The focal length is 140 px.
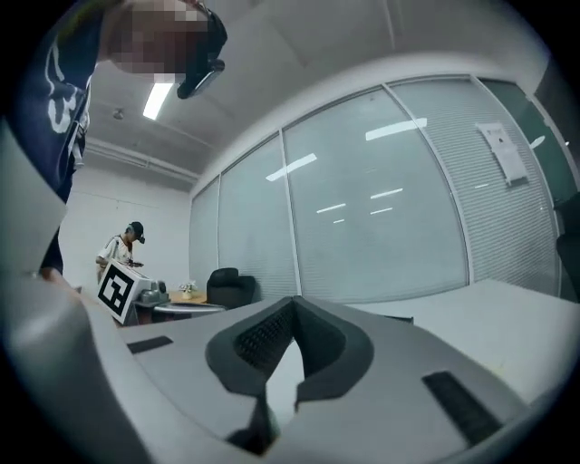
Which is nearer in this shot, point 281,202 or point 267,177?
point 281,202

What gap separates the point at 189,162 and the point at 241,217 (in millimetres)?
2105

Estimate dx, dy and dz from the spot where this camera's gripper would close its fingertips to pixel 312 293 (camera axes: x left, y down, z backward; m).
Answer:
(-0.139, 0.386, -0.798)

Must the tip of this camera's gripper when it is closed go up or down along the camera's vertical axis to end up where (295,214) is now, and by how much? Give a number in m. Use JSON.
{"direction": "up", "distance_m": 0.177}

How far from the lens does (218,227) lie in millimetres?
1616

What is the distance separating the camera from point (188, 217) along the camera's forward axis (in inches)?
90.14

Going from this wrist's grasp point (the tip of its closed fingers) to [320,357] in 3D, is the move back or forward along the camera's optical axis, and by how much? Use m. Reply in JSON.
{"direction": "back", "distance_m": 0.038}

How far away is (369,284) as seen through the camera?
718 millimetres

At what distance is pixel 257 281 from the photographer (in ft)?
3.874

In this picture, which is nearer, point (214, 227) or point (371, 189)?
point (371, 189)

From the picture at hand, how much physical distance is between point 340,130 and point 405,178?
2.052 ft

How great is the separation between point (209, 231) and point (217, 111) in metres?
1.948

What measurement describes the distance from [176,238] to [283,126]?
246.9cm

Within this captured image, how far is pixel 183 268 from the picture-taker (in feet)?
6.519

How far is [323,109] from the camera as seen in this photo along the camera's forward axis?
101.9 centimetres

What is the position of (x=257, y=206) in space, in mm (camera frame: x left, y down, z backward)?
(341, -233, -1291)

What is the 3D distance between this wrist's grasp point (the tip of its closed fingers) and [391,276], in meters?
0.814

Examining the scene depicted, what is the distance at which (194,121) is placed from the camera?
1.657m

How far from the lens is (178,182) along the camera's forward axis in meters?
2.235

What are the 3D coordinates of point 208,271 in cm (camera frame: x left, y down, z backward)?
(114.1, 55.7, -165.1)

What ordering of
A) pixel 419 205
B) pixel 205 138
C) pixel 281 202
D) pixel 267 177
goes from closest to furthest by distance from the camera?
pixel 419 205 → pixel 281 202 → pixel 267 177 → pixel 205 138

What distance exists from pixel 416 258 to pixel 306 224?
729 millimetres

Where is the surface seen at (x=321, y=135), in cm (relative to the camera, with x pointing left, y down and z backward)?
(-23.6, -80.0, -101.2)

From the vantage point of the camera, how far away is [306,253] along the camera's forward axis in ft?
3.177

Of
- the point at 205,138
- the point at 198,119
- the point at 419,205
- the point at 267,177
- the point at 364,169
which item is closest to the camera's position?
the point at 419,205

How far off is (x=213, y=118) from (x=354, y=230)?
8.868 feet

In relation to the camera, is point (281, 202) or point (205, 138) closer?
point (281, 202)
